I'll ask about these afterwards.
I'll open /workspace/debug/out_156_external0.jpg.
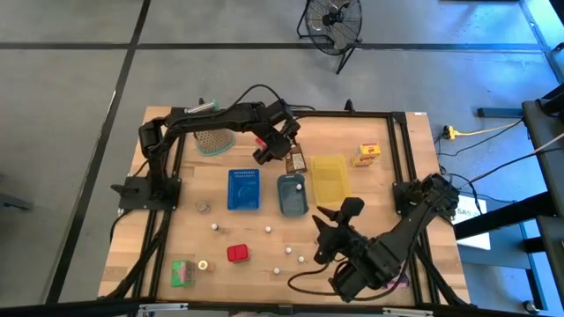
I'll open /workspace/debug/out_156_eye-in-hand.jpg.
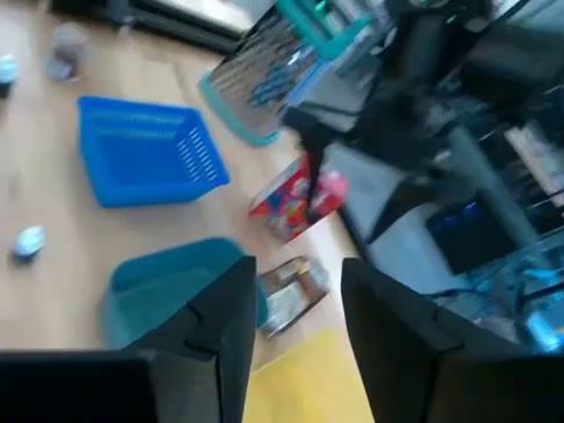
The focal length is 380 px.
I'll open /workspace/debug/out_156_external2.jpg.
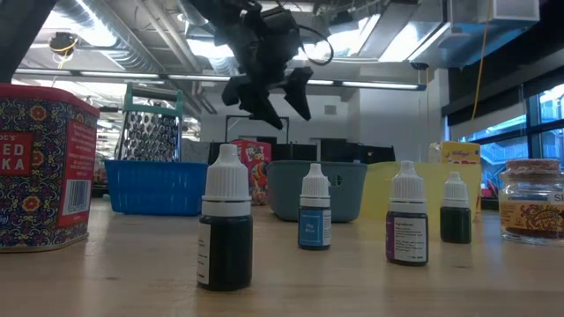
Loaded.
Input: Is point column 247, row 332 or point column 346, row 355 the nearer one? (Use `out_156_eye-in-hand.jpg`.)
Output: Point column 247, row 332.
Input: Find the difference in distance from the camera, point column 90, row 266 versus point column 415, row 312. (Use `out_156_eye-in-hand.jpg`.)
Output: ~0.284 meters.
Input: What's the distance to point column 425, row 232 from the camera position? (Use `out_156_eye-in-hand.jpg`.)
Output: ~2.945 meters.
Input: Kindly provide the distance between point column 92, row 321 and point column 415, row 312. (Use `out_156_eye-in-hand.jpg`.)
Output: ~0.335 meters.
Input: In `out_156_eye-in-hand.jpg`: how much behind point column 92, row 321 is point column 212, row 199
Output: ~0.171 meters.
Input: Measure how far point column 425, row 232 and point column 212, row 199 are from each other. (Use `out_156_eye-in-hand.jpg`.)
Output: ~2.715 meters.
